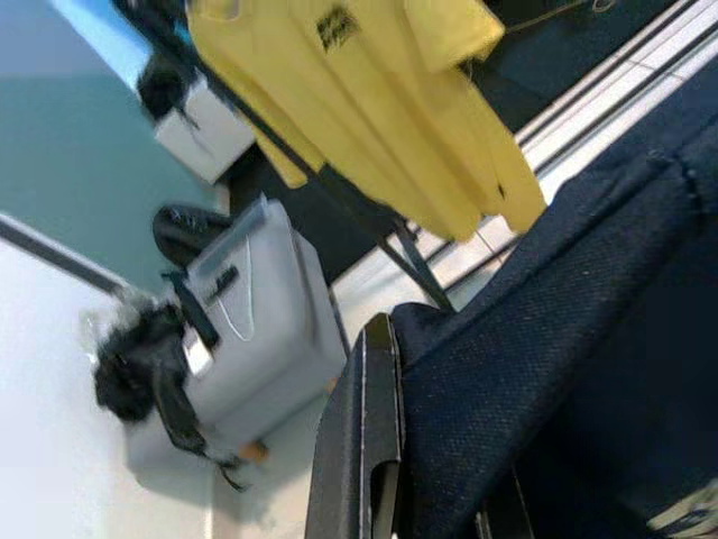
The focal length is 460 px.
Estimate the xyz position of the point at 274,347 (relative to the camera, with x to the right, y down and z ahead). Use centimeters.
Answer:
(-16.1, 14.9, 84.0)

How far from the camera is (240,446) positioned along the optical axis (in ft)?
3.282

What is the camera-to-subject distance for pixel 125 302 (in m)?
0.979

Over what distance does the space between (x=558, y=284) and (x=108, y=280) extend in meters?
1.379

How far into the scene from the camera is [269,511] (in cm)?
105.1

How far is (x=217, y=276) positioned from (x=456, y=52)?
748 millimetres

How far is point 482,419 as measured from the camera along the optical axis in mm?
62

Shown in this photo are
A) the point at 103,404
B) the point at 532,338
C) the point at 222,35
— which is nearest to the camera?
the point at 532,338

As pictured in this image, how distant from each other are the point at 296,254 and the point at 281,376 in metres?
0.269

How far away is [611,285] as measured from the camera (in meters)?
0.059

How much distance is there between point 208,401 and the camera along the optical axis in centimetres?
87.8

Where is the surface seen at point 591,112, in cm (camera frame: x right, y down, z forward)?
(54.2, -36.3, 106.5)

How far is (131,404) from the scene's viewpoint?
0.916m

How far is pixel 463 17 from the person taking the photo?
0.481 m

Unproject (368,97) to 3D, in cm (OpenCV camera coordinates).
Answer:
(0.9, -22.5, 60.2)

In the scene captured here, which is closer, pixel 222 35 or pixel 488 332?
pixel 488 332

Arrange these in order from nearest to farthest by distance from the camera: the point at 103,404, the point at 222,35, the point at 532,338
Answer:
the point at 532,338 < the point at 222,35 < the point at 103,404

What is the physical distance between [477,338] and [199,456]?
984 millimetres

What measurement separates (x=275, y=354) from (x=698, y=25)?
114.9 cm

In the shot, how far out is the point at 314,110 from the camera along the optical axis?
0.641 meters

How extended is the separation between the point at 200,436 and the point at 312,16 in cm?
75.1

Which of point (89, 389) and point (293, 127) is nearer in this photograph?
point (293, 127)

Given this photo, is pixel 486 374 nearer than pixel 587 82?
Yes
